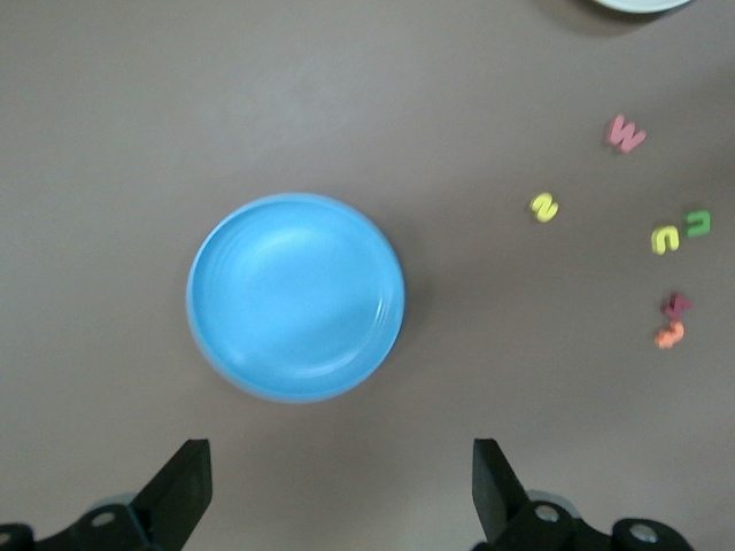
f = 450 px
Q: Left of the end effector or right of it, where's the blue plate at (295, 296)?
A: Left.
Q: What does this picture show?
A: It shows a round blue dish and several small colourful letter-like pieces on a plain grey surface, with two dark gripper fingers at the bottom edge.
Q: Along the viewing direction, how far away is the blue plate at (295, 296)? In millimeters, please. Roughly is fine.
A: 428 millimeters.
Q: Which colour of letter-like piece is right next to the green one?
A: A yellow one
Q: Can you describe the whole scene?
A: A shallow, round blue dish sits on a smooth grey surface, with small pink, yellow, green and orange pieces, some shaped like letters, scattered to its right. Part of a white object shows at the top right edge. Two black gripper fingers reach in from the bottom corners.
